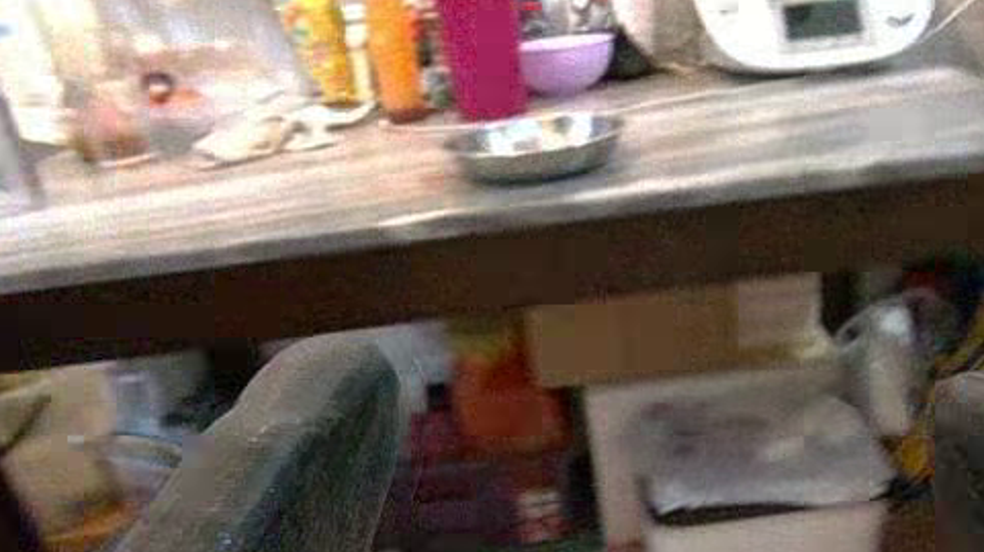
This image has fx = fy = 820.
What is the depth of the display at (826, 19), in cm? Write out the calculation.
Physical size ~ 8.9 cm
Edge pixels: (785, 23), (862, 16)
Size in the image = sqrt((862 - 785)**2 + (23 - 16)**2) = 77 px
Distance = focal length * physical size / size in the image = 820 * 8.9 / 77 = 94.8 cm
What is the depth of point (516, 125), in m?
0.764
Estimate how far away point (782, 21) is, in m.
0.955
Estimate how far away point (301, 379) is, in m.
0.083
